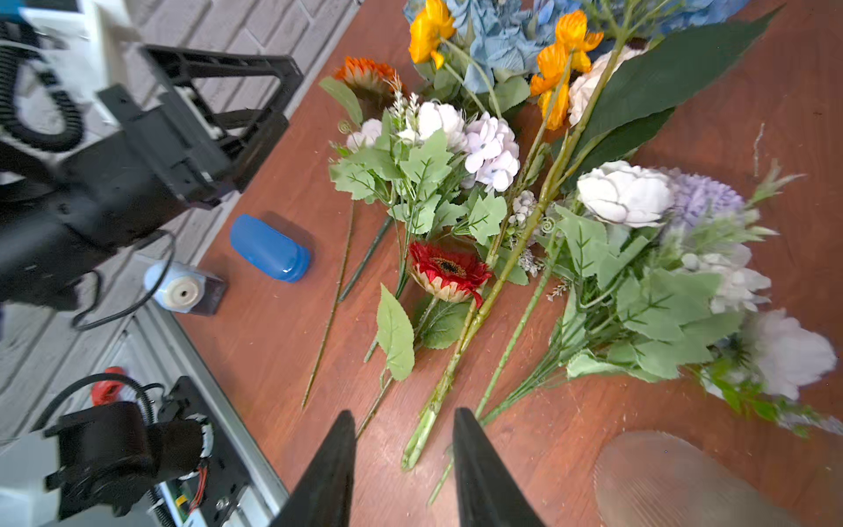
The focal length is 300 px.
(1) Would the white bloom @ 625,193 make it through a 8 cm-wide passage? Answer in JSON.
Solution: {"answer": true}
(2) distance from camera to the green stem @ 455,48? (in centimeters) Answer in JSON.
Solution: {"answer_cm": 32.5}
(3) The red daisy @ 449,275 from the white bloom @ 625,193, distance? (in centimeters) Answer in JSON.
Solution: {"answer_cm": 14.5}
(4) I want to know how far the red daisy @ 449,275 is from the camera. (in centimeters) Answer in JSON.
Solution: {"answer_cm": 27.9}
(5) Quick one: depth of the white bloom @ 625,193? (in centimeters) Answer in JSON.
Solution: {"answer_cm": 19.7}
